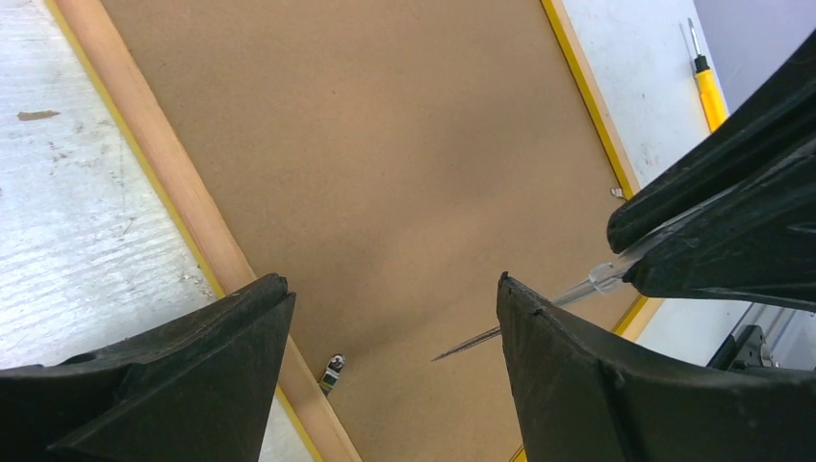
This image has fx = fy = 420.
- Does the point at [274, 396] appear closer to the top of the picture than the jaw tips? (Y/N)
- N.
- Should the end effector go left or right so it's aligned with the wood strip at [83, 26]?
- Left for the wood strip at [83, 26].
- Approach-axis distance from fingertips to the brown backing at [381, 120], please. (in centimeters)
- Still 12 cm.
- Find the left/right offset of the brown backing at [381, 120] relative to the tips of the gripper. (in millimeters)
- I'd say 10 mm left.
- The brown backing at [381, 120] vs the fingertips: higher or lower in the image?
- In the image, the brown backing at [381, 120] appears higher than the fingertips.
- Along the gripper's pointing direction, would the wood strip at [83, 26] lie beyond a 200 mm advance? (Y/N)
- N.
